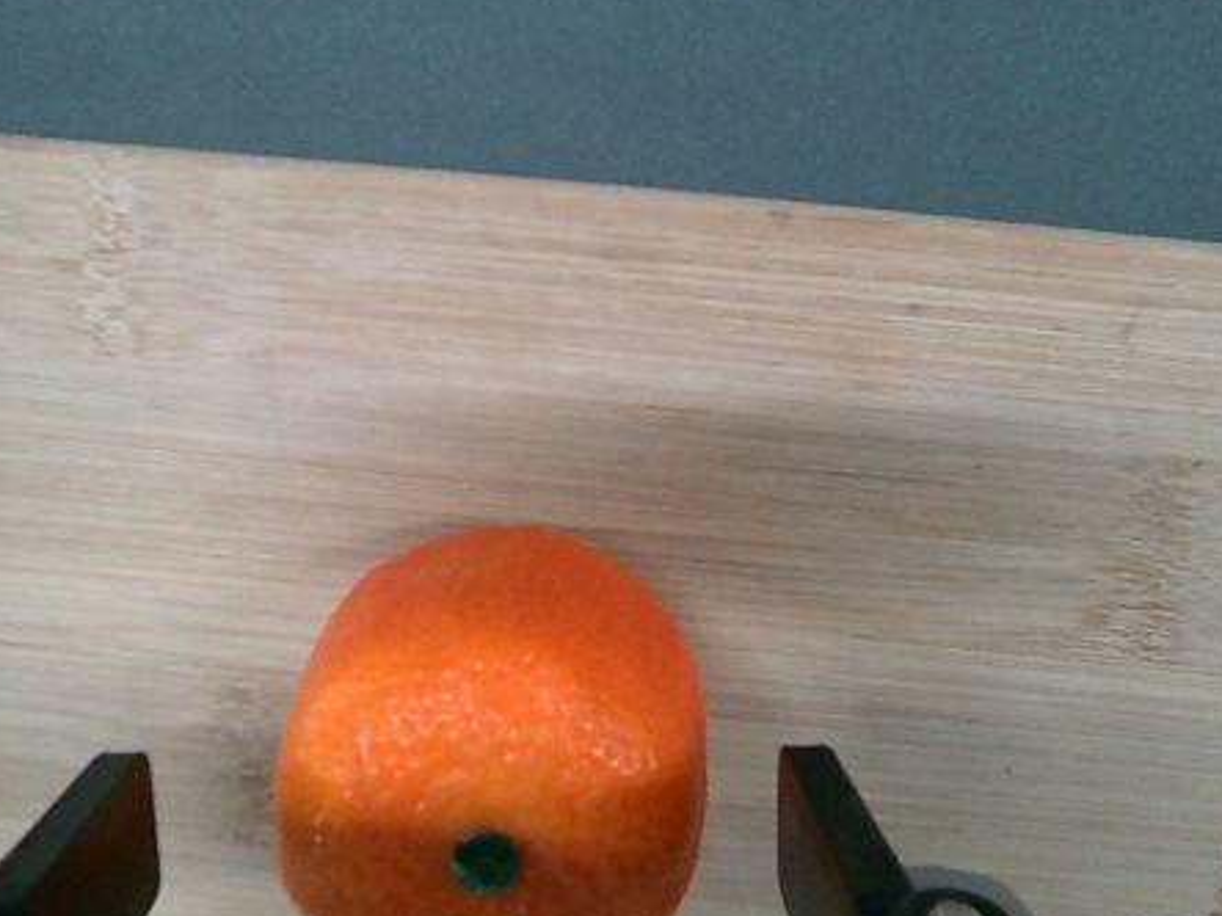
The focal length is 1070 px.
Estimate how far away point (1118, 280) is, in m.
0.17
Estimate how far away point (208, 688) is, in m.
0.20
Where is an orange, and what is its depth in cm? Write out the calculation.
Pixel: (495, 771)
Opposite edges: (274, 772), (707, 772)
Size in pixels = 707 - 274 = 433 px
Real size ≈ 6.2 cm
Depth = focal length * real size / size in pixels = 1070 * 6.2 / 433 = 15.3 cm
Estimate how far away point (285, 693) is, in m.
0.20
